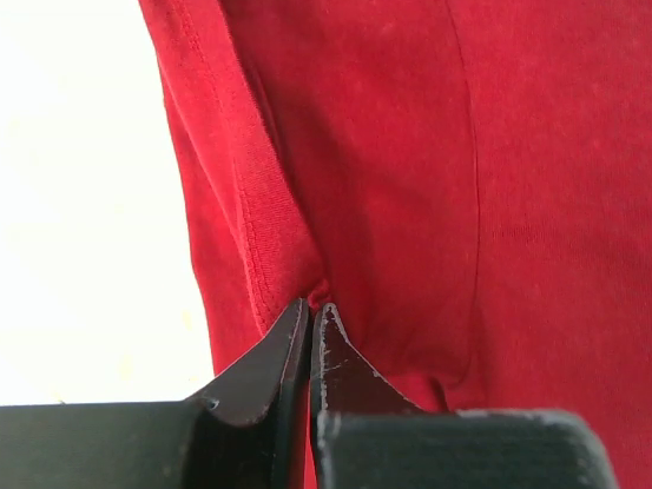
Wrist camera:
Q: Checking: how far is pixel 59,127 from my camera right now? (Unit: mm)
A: 284 mm.
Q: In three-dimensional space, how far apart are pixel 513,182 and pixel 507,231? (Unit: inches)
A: 0.7 in.
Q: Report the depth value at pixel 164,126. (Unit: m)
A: 0.245 m.
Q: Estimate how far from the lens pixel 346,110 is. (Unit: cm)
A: 17.8 cm.
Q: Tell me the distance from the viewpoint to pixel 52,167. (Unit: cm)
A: 29.0 cm.
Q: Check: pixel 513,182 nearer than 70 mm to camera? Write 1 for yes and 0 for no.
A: 0
